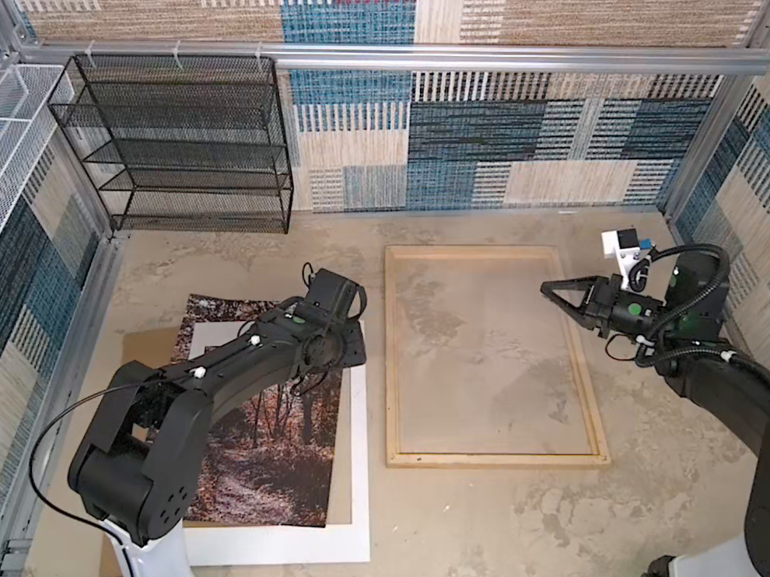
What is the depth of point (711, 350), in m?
0.67
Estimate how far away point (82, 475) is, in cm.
49.4
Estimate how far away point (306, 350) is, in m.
0.69
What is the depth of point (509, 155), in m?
1.18
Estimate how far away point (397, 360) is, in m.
1.01
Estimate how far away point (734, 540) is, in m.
0.56
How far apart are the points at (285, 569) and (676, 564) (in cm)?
48.7
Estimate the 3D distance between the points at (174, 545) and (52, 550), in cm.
37.2
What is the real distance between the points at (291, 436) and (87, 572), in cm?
32.6
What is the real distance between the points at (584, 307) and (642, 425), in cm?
28.9
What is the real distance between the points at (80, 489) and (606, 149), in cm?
106.7
